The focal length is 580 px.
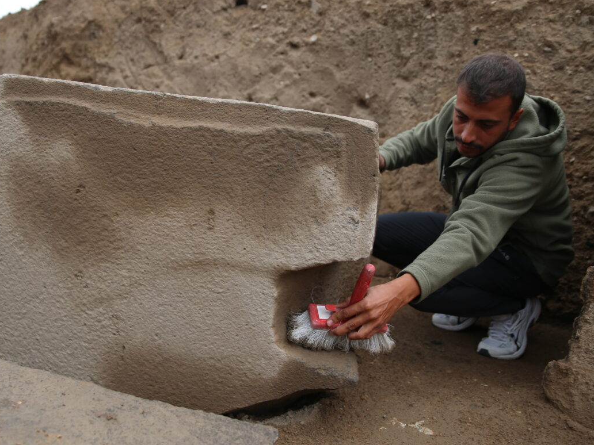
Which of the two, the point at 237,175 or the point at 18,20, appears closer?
the point at 237,175

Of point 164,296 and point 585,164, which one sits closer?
point 164,296

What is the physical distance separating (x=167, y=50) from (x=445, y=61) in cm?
178

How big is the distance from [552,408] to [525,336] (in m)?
0.44

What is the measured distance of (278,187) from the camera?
1569mm

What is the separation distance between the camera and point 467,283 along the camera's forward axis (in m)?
2.23

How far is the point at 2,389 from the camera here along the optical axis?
131 cm

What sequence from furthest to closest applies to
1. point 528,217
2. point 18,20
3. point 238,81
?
point 18,20 > point 238,81 > point 528,217

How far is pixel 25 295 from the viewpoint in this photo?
165 cm

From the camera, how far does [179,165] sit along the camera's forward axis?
5.15 feet

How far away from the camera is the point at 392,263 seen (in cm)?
246

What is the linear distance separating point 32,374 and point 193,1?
2.95 m

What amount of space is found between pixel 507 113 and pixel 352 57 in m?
1.56

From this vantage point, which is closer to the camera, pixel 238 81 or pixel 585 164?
pixel 585 164

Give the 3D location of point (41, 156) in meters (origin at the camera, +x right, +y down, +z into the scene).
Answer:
(-0.74, -0.19, 1.61)

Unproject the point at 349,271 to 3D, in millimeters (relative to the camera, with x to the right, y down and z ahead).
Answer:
(164, 156, 1880)

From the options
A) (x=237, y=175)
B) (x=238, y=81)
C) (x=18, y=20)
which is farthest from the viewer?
(x=18, y=20)

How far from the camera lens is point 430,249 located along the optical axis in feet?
5.53

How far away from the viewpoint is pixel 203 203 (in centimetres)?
157

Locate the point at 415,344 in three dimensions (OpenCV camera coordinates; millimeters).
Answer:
(475, 497, 2405)

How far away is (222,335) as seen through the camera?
1.60 metres

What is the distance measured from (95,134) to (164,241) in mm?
360

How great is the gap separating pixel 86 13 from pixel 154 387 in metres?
3.22
